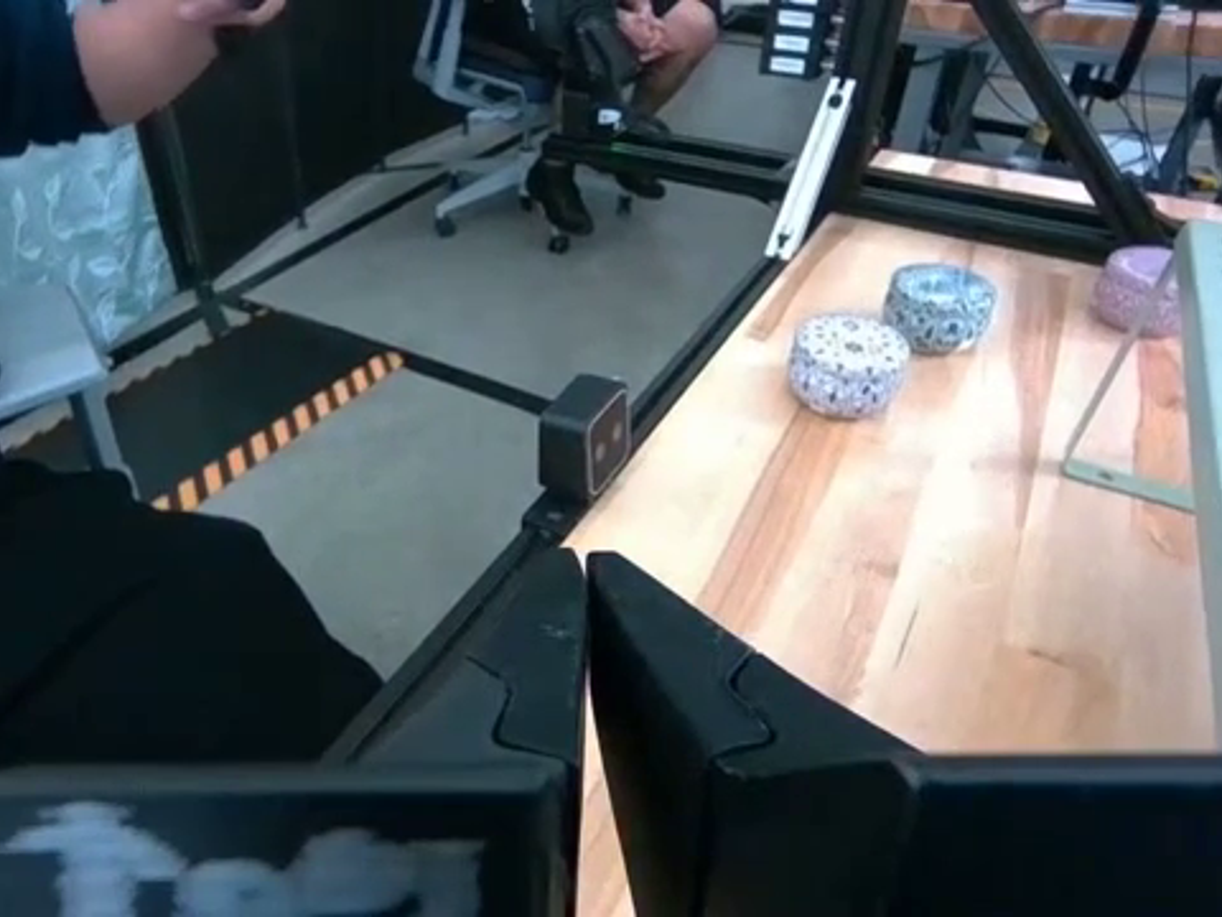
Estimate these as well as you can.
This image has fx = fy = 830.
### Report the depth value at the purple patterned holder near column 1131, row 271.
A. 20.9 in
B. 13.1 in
A. 20.9 in

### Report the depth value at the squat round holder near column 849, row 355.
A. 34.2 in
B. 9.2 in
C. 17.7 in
C. 17.7 in

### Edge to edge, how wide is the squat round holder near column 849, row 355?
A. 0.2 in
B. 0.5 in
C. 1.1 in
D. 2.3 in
D. 2.3 in

